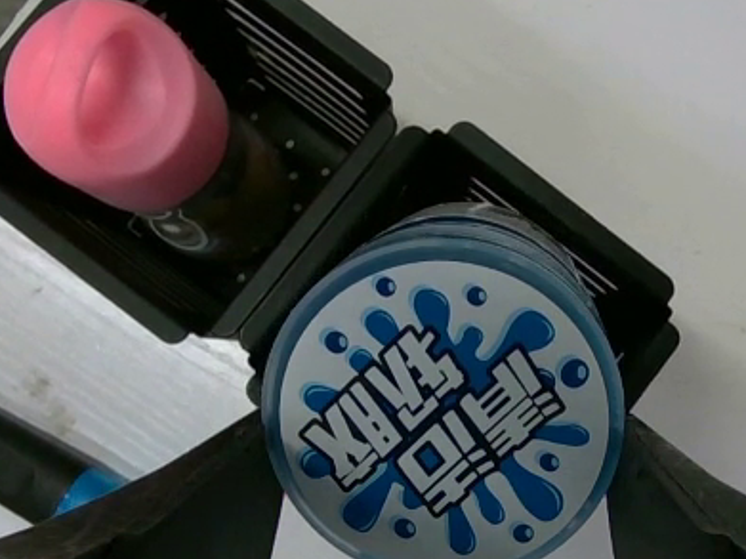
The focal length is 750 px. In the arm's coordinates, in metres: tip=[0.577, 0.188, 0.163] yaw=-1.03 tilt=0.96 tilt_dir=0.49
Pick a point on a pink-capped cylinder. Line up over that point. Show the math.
Pink-capped cylinder: at (109, 100)
Going straight down, the gripper lands at: (443, 428)
Offset right in the image ≈ -0.069 m
Offset up in the image ≈ 0.067 m
Image right, in the arm's axes = (cos(yaw), sin(yaw)) = (cos(-1.03), sin(-1.03)) = (0.515, -0.857)
Image up, in the arm's axes = (-sin(yaw), cos(yaw)) = (0.857, 0.515)
Move = offset right · image right + offset up · image up = -0.069 · (0.515, -0.857) + 0.067 · (0.857, 0.515) = (0.022, 0.094) m
Goal = tip + move = (0.577, 0.188) + (0.022, 0.094) = (0.599, 0.282) m
Distance to move = √(0.022² + 0.094²) = 0.097 m
Lined up already (within 0.02 m)? 0.097 ≥ 0.02, so no
